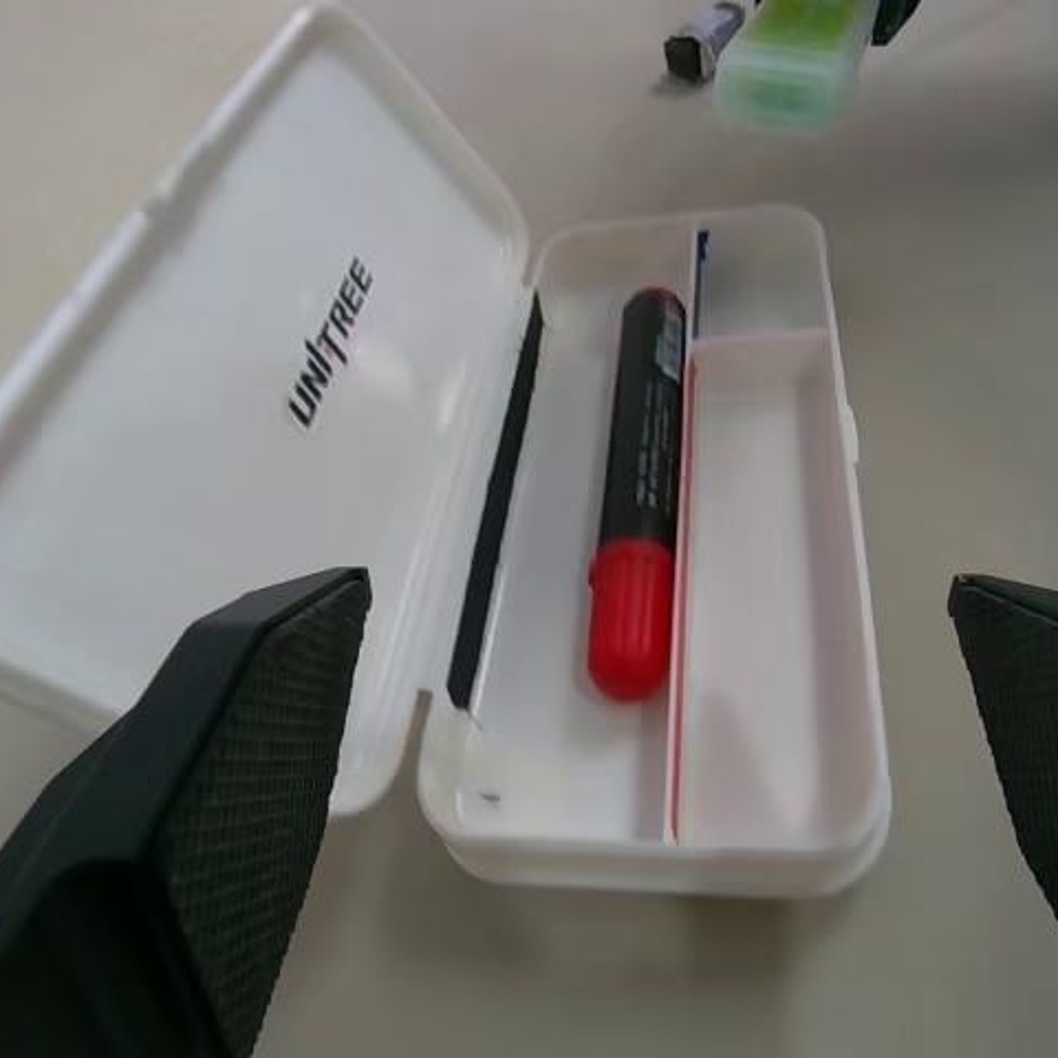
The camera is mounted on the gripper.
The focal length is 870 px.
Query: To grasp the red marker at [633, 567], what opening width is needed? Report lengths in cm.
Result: 1.8 cm
